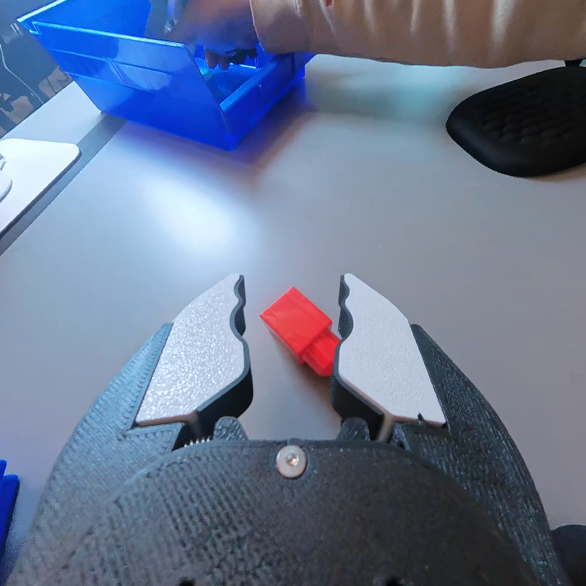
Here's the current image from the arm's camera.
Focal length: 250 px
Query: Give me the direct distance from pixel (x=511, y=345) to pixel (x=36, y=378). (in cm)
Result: 35.7 cm.
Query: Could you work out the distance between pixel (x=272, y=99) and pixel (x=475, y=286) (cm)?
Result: 31.7 cm.
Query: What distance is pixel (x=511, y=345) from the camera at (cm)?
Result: 17.0 cm.
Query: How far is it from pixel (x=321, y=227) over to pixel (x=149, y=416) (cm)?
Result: 20.7 cm.
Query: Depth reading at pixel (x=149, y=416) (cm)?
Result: 6.2 cm.
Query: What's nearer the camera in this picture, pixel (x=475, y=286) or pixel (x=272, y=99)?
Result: Pixel (x=475, y=286).
